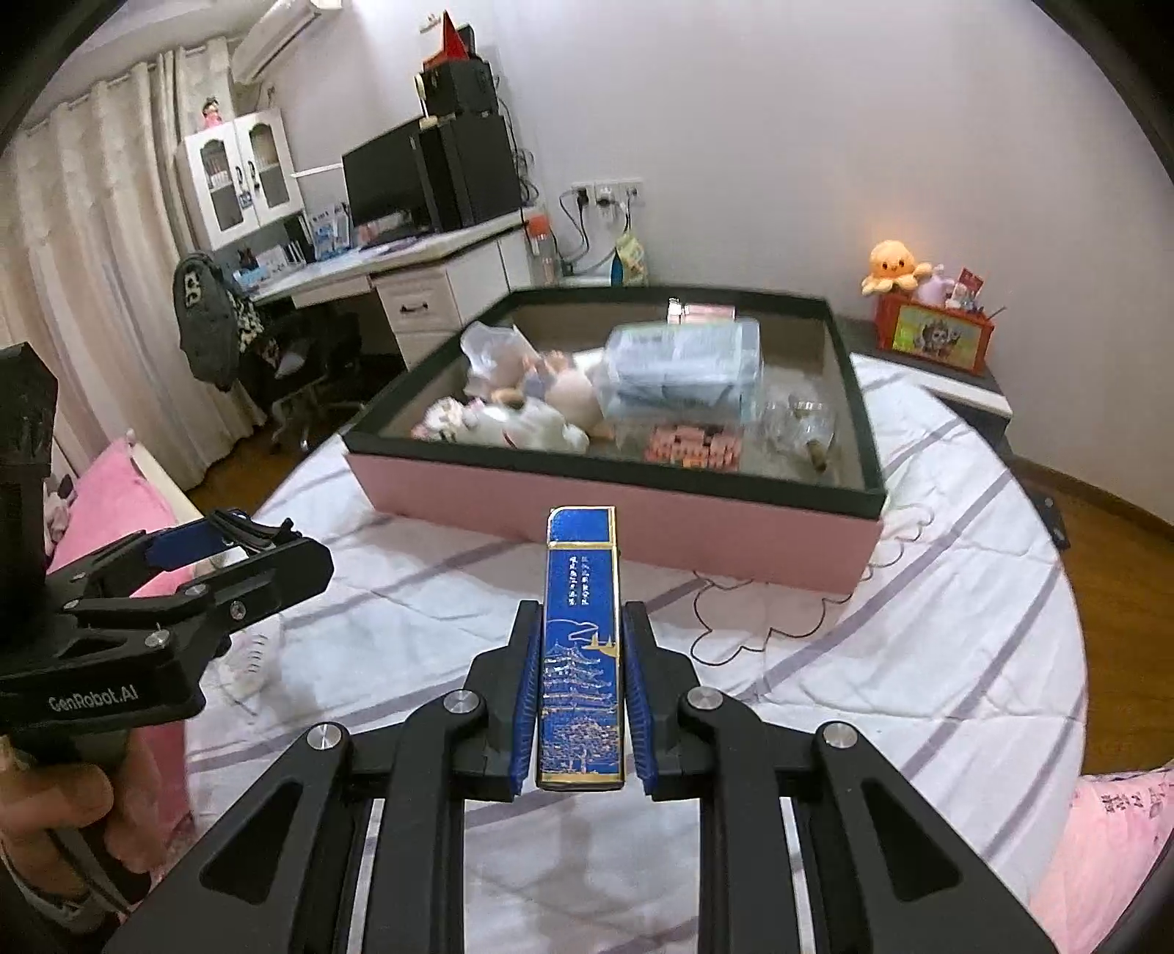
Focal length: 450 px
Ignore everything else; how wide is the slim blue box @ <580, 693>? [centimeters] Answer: It measures about 1.8 centimeters.
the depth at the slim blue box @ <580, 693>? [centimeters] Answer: It's roughly 9.2 centimeters from the lens.
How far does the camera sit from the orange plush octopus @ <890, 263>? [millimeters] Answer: It's about 826 millimeters away.
